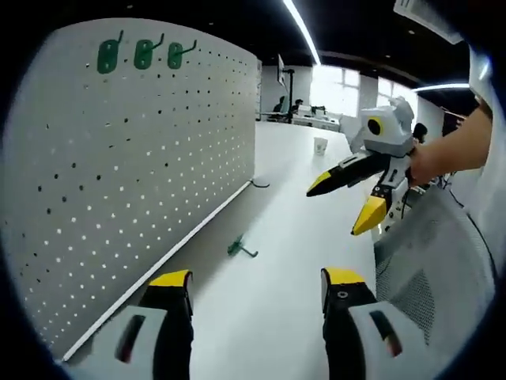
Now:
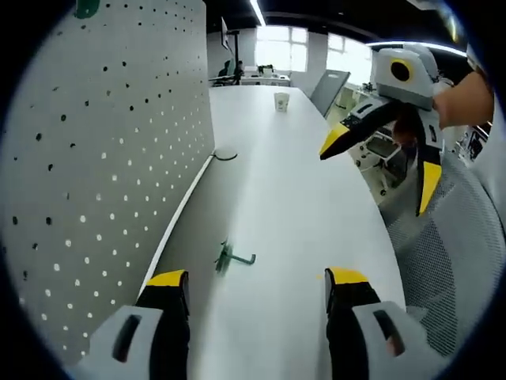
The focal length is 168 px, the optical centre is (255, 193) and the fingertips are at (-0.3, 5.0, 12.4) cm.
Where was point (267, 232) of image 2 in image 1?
[273, 239]
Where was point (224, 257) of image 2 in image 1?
[236, 246]
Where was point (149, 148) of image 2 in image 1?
[195, 169]
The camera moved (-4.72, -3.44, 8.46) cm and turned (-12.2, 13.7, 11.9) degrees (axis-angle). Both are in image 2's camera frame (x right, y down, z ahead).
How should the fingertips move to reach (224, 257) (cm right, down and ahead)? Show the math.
Match in image 1: (236, 246)
Lens distortion: small
With the camera's turn undone = (236, 246) rotated by (12.2, -13.7, -11.9) degrees = (203, 217)
Parallax in y = 217 - 257 = -40 px
Pixels from centre = 217 - 193 = 24 px
Depth = (focal length * move down - pixels from centre * move ahead) / parallax = (168 * (-3.44) - 24 * 8.46) / (-40) = (-577.92 - 203.04) / (-40) = -780.96 / (-40) = 19.5 cm
Right of the camera: about -3.8 cm
Down from the camera: about 7.8 cm
From the fingertips = (right, down, depth) - fingertips = (-3.8, 7.8, 19.5) - (-0.3, 5.0, 12.4) = (-3.5, 2.8, 7.1) cm
Between the fingers? no
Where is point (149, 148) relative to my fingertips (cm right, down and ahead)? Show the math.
Match in image 1: (195, 169)
Lens distortion: too large to triangulate
Estimated depth: about 16.4 cm
Right of the camera: about -12.5 cm
Down from the camera: about -5.4 cm
From the fingertips = (right, down, depth) - fingertips = (-12.5, -5.4, 16.4) - (-0.3, 5.0, 12.4) = (-12.2, -10.4, 4.0) cm
Between the fingers? no
